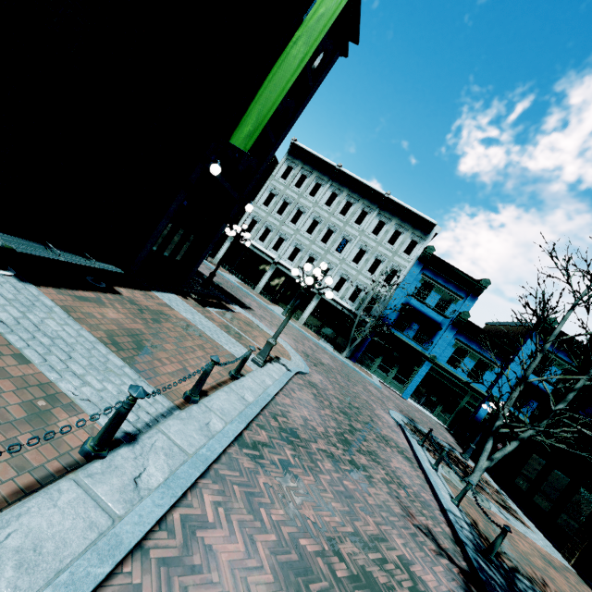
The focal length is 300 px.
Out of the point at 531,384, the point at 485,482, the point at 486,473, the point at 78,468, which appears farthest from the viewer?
the point at 531,384

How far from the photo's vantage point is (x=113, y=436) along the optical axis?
3.14 m

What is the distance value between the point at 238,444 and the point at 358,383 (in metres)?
13.9

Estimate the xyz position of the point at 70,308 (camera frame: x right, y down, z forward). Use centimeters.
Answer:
(-413, 23, 543)

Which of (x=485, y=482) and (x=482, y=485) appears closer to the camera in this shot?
(x=482, y=485)

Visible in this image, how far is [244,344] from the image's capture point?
1012 cm

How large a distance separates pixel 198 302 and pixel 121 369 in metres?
6.77

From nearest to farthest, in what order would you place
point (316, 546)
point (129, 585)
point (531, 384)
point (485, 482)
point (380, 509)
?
point (129, 585) < point (316, 546) < point (380, 509) < point (485, 482) < point (531, 384)

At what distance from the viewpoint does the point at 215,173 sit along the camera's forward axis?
8.45 meters

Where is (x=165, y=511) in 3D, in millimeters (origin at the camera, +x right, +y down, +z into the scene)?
(-1333, 2191, 3016)

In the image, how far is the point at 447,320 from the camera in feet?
79.2

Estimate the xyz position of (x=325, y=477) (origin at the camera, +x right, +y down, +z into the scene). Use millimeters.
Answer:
(571, 3564, 5805)

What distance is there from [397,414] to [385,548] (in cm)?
1206

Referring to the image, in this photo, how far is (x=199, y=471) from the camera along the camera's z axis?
3768mm

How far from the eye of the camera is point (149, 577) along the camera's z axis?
2.56 m

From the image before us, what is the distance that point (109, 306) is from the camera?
6.46 meters

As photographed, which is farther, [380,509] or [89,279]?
[89,279]

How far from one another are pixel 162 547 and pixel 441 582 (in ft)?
16.6

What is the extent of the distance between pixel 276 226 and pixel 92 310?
22.7m

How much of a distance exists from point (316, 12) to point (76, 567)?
11.9 m

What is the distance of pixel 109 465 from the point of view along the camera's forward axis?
10.2 ft

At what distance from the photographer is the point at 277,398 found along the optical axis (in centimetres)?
794

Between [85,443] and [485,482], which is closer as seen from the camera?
[85,443]
